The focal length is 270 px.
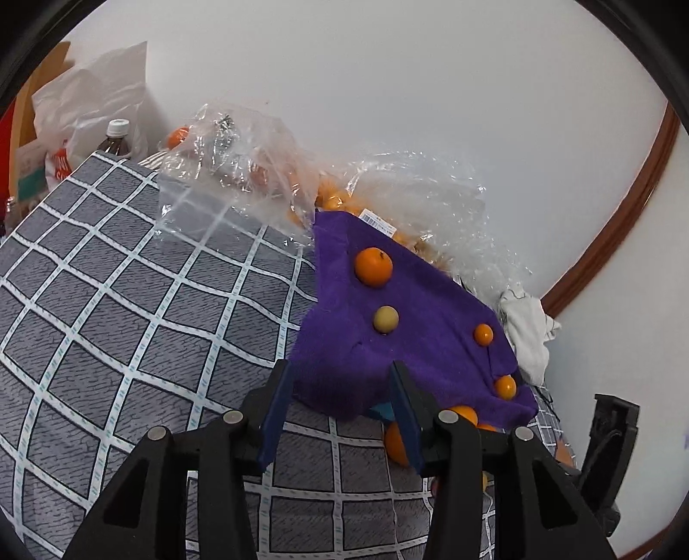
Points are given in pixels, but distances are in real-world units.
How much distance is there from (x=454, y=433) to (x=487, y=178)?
52.4 centimetres

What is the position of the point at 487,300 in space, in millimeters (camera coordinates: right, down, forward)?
(318, 5, 513)

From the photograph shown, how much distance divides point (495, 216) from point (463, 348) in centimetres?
33.6

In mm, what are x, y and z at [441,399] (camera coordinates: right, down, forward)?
(84, 84, 199)

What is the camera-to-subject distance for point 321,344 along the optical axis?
15.6 centimetres

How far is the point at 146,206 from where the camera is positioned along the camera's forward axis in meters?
0.170

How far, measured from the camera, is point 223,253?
201 mm

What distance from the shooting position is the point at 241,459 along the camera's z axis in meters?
0.061

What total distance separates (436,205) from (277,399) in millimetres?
443

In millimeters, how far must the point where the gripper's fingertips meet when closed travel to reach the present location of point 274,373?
39

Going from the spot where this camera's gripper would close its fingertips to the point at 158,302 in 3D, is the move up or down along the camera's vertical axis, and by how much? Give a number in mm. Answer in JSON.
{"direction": "up", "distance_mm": 32}

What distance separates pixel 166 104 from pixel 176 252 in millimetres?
382

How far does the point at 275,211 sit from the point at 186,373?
0.615 ft

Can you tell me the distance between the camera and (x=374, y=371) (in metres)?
0.161

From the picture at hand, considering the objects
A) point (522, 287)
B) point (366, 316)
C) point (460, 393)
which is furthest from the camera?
point (522, 287)

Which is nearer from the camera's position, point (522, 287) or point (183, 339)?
point (183, 339)

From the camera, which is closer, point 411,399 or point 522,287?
point 411,399

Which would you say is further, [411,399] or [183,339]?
[183,339]

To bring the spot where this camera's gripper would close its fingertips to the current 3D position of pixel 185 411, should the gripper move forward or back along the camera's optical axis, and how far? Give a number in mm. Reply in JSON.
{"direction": "back", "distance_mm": 21}

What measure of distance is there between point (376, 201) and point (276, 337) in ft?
0.977

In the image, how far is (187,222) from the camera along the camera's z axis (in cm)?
19.1

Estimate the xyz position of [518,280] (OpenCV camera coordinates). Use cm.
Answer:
(48.2, -4.9, 60.2)

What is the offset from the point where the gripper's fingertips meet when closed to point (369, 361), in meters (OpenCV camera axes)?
(0.018, 0.004, 0.030)

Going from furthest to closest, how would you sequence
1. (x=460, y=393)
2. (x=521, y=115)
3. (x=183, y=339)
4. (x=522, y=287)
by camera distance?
(x=522, y=287) > (x=521, y=115) > (x=460, y=393) > (x=183, y=339)

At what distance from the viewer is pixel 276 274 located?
0.217 meters

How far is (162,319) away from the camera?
0.441 ft

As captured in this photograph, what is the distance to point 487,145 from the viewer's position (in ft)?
1.262
